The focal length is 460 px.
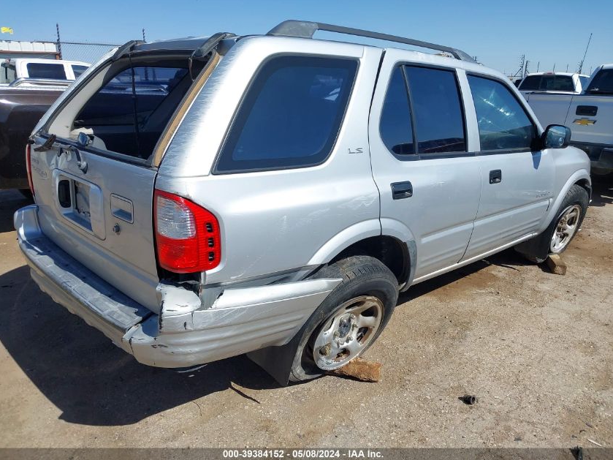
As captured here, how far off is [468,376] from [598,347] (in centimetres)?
113

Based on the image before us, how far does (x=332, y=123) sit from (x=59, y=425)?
211cm

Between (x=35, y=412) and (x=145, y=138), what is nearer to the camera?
(x=35, y=412)

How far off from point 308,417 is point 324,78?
1.82 meters

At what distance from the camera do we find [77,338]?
3.13 meters

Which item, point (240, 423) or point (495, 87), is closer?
point (240, 423)

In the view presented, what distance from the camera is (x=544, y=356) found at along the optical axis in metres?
3.15

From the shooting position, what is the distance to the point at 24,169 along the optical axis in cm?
471

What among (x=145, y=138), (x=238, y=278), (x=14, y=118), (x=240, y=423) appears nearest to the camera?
(x=238, y=278)

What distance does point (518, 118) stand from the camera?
146 inches

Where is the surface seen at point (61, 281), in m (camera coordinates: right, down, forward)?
(-1.29, 0.27, 2.43)

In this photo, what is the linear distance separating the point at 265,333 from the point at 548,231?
340 centimetres

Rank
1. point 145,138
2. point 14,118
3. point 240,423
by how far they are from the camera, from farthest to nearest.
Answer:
point 14,118 → point 145,138 → point 240,423

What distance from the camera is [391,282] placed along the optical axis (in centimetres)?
275

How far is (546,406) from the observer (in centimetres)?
267

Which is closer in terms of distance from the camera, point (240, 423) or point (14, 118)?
point (240, 423)

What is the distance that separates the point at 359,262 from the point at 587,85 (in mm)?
7819

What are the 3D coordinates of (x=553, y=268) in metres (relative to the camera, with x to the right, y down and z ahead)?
(2.44, 0.38, 4.54)

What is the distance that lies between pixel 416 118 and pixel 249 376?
1.90 meters

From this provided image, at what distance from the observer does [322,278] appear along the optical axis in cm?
235

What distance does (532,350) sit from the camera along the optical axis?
10.5 feet

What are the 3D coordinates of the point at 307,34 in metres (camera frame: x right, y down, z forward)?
(0.00, -1.04, 2.45)

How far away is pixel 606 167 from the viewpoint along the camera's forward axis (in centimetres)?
679
